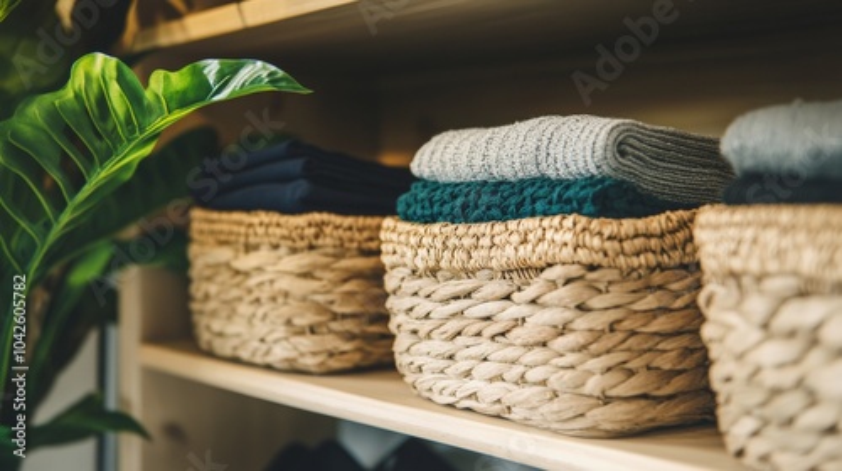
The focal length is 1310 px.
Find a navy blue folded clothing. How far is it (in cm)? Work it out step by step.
Position in the image: (309, 169)
Opposite edges: (209, 165), (411, 174)
Size in pixels = √((411 − 209)² + (174 − 165)²) = 202 px
Real size ≈ 23.0 cm
Depth = focal length × real size ÷ size in pixels = 1310 × 23.0 ÷ 202 = 149.2 cm
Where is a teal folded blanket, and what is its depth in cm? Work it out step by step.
Position in the image: (526, 201)
Opposite edges: (398, 204), (684, 204)
Size in pixels = 684 − 398 = 286 px
Real size ≈ 26.7 cm
Depth = focal length × real size ÷ size in pixels = 1310 × 26.7 ÷ 286 = 122.3 cm
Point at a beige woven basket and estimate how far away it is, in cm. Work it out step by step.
Position in the image: (553, 320)
Opposite edges: (388, 290), (701, 343)
Size in pixels = √((701 − 388)² + (343 − 290)²) = 317 px
Real size ≈ 28.7 cm
Depth = focal length × real size ÷ size in pixels = 1310 × 28.7 ÷ 317 = 118.6 cm
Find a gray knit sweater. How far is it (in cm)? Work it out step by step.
Position in the image: (580, 155)
Opposite edges: (421, 148), (728, 165)
Size in pixels = √((728 − 421)² + (165 − 148)²) = 307 px
Real size ≈ 28.8 cm
Depth = focal length × real size ÷ size in pixels = 1310 × 28.8 ÷ 307 = 122.9 cm
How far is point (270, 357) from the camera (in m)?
1.472
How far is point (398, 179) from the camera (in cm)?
152.9
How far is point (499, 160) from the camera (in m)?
1.256
